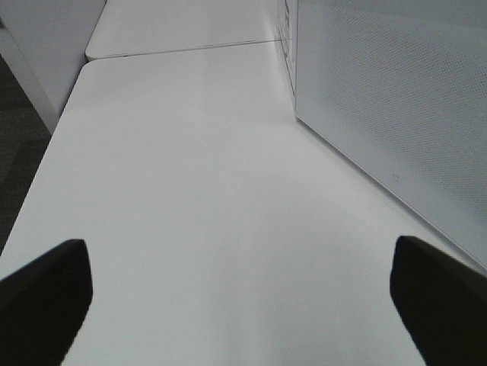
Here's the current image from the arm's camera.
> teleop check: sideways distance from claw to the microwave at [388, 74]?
right by 14.0 cm
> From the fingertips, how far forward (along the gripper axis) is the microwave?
around 25.6 cm
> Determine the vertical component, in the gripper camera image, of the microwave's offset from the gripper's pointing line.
up by 2.8 cm
